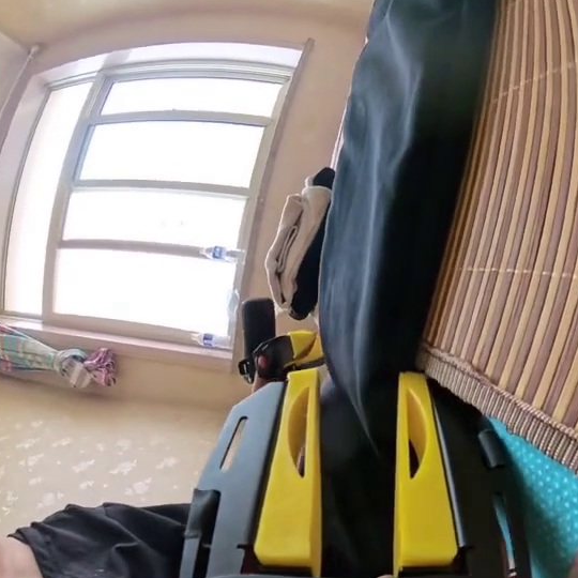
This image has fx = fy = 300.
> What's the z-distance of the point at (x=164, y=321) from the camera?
~1.97 m
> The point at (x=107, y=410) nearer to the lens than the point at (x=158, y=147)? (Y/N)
Y
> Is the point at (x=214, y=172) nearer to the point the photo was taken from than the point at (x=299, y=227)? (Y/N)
N
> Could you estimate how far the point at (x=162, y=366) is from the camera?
~1.78 m
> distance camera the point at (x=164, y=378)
~1.78 m
